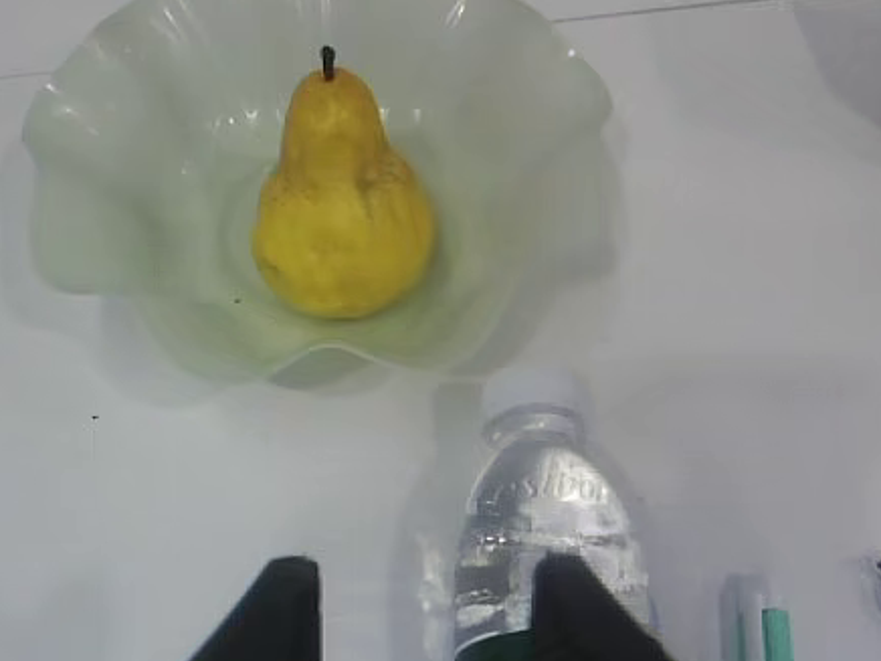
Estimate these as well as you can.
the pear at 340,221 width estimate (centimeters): 6
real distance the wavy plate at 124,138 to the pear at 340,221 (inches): 4
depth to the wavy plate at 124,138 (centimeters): 40
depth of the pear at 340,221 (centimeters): 34
